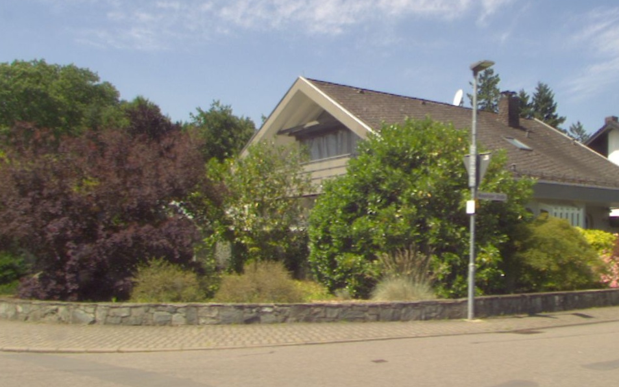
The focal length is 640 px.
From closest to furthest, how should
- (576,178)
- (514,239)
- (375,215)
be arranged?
(514,239) → (375,215) → (576,178)

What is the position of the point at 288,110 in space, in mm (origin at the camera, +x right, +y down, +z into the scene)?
(-764, -3095, 25259)

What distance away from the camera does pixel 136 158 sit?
18701 mm

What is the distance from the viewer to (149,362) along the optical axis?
874 cm

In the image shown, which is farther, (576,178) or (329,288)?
(576,178)

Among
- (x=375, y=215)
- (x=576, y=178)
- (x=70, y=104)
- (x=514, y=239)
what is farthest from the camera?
(x=70, y=104)

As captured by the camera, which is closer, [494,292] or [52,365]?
[52,365]

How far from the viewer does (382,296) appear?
14153 mm

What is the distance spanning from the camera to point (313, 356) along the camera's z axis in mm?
8832

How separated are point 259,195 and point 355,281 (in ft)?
19.9

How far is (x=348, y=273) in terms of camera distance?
649 inches

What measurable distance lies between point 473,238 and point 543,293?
7.21ft

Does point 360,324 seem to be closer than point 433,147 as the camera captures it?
Yes

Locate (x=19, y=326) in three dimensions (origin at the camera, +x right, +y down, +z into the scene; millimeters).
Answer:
(-5594, 2507, 12880)

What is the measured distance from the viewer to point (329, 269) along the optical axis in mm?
17318

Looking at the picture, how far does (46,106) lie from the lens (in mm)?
84006

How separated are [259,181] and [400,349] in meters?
12.9

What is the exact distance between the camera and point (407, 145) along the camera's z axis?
54.1ft

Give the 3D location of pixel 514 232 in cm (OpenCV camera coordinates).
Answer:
(507, 92, 1533)

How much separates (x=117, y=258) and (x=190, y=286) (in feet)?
6.29

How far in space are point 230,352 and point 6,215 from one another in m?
7.92

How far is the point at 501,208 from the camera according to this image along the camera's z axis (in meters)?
15.4

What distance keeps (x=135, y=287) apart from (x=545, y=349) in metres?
10.3
